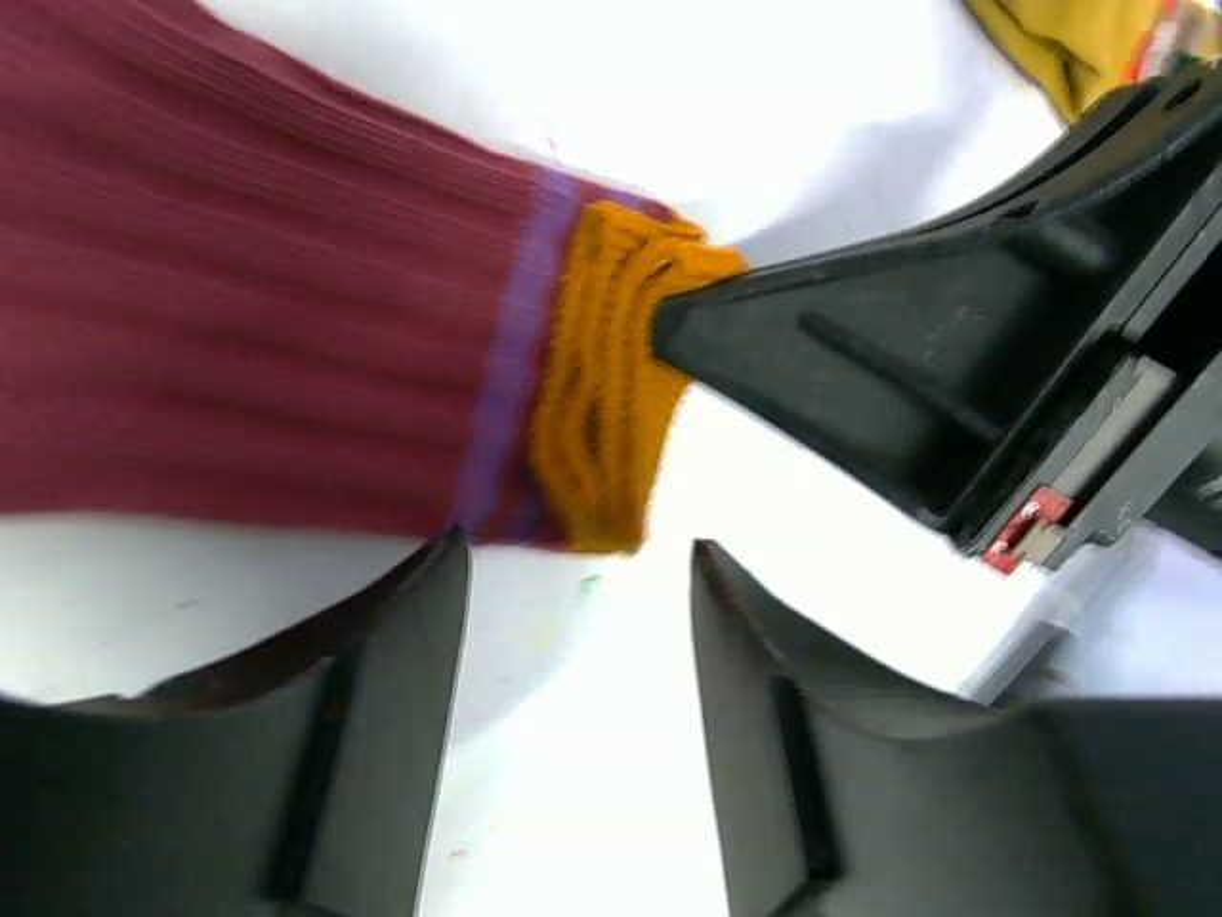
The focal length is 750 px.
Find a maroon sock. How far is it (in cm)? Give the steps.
Position in the image: (277, 287)
Opposite edges: (303, 525), (329, 80)
Size in pixels = sqrt((329 - 303)**2 + (525 - 80)**2) = 446 px
Physical size ~ 7.8 cm
Distance = focal length * physical size / size in pixels = 750 * 7.8 / 446 = 13.1 cm
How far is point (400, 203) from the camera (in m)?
0.133
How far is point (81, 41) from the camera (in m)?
0.100
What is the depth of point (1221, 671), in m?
0.616
